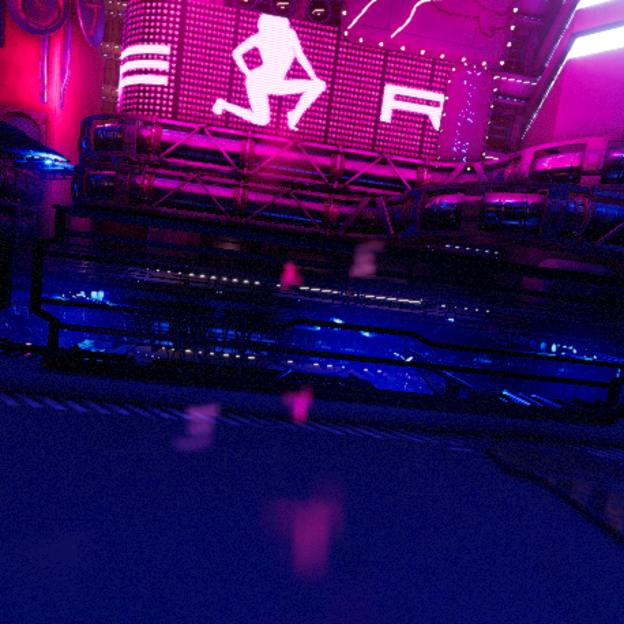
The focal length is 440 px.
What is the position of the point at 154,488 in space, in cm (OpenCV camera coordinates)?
(-76, 85, 203)

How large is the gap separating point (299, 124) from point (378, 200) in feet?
22.3

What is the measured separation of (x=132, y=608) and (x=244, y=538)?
1.71 ft

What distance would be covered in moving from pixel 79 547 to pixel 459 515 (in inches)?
68.7

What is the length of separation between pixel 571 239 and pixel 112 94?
173 feet

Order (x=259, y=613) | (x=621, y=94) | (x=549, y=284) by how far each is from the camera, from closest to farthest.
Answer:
(x=259, y=613) → (x=549, y=284) → (x=621, y=94)

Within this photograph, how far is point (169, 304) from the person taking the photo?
1439 centimetres

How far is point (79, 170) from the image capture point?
24219mm

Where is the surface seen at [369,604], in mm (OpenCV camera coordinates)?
(198, 1020, 1481)

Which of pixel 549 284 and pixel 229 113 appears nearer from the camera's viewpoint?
pixel 549 284

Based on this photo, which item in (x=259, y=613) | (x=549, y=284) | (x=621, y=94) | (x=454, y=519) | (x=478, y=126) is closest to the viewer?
(x=259, y=613)

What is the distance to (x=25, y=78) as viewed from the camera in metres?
31.6

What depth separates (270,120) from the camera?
25.3 m

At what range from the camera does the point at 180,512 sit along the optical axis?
186 cm

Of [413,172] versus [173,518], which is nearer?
[173,518]

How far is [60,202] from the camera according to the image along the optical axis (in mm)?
34161

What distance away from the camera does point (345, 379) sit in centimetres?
604

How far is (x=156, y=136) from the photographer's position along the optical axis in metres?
23.3

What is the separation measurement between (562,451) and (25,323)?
17.9 m

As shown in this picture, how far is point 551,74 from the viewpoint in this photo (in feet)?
87.7

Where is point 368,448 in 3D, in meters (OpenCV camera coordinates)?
(0.37, 0.93, 2.93)

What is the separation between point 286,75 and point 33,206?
70.6ft

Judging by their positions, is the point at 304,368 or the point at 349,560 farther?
the point at 304,368
